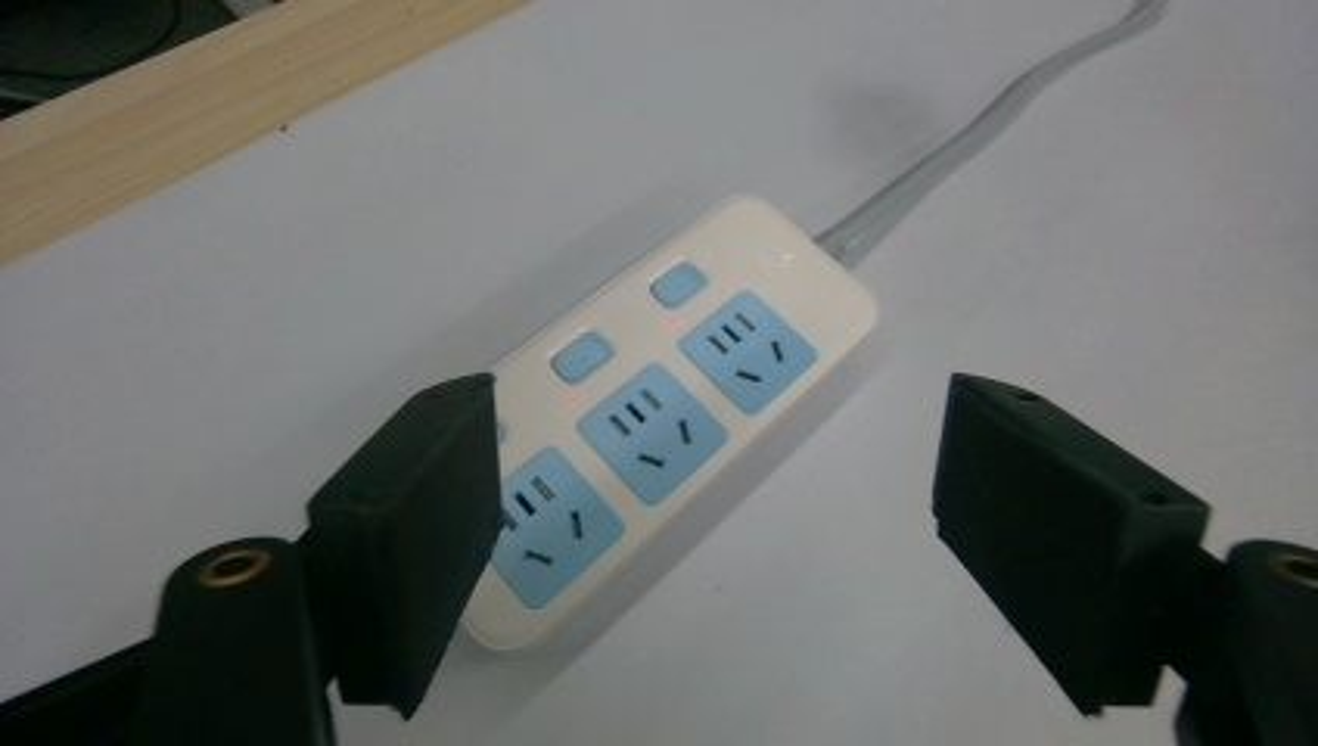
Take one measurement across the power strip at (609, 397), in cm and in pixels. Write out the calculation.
Real size ≈ 7.0 cm
Endpoints: (547, 330), (699, 494)
Size in pixels = √((699 − 547)² + (494 − 330)²) = 224 px
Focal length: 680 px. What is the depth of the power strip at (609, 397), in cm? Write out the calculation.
Distance from the camera = focal length × real size ÷ size in pixels = 680 × 7.0 ÷ 224 = 21.2 cm
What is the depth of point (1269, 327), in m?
0.279
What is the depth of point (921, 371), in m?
0.254
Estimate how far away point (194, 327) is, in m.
0.236
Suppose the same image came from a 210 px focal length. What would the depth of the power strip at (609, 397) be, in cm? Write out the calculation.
Distance from the camera = focal length × real size ÷ size in pixels = 210 × 7.0 ÷ 224 = 6.6 cm
